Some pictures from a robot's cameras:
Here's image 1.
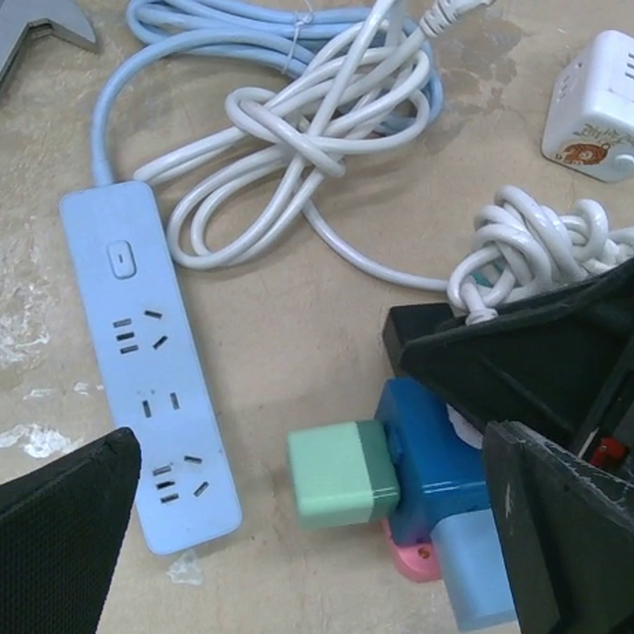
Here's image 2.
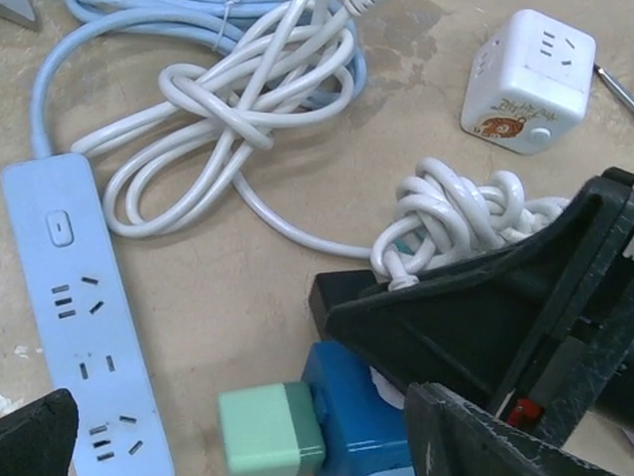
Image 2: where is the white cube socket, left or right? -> right
